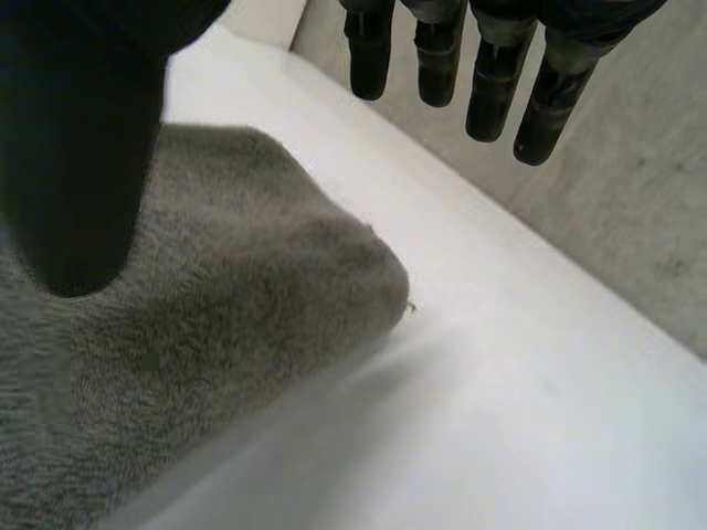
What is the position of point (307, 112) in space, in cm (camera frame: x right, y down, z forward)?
(-5.7, -20.2, 58.7)

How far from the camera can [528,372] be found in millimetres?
318

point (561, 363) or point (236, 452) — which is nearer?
point (236, 452)

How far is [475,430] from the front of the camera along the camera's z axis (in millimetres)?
246

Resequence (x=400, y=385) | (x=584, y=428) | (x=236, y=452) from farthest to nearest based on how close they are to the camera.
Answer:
(x=584, y=428) > (x=400, y=385) > (x=236, y=452)

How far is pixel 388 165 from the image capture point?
0.557 metres

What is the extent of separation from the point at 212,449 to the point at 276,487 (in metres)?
0.029

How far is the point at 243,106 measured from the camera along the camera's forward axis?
487 mm

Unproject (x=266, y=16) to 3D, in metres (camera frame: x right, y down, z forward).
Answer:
(-0.156, -0.463, 0.814)

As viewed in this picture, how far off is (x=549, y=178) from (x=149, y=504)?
2.070ft

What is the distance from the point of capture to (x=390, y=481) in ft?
0.639

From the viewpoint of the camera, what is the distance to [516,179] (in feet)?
2.152

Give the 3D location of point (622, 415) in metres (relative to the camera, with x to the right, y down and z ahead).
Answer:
(0.209, 0.118, 0.330)

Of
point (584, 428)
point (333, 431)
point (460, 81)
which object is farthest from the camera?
point (460, 81)

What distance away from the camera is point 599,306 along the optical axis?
511 millimetres

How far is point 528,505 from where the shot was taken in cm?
21.9

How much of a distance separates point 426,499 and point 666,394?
33.1 cm

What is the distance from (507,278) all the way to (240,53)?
1.757 feet

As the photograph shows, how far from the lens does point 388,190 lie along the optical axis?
0.484m

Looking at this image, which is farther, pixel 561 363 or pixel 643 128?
pixel 643 128

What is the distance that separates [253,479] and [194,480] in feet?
0.073

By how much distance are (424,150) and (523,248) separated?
0.273 metres
